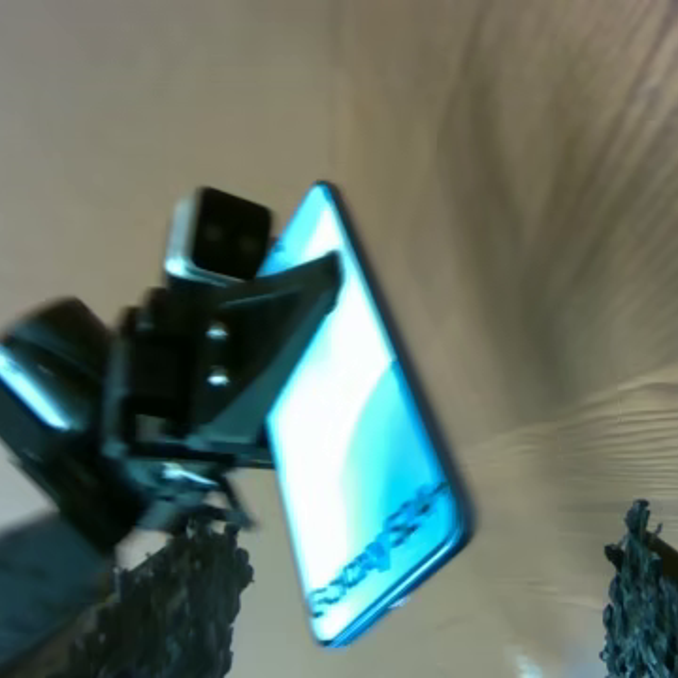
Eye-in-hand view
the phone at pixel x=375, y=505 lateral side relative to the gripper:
left
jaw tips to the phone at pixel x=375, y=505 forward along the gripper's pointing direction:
6.8 centimeters
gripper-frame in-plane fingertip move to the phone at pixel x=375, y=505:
1.6 centimeters to the left, 4.6 centimeters down
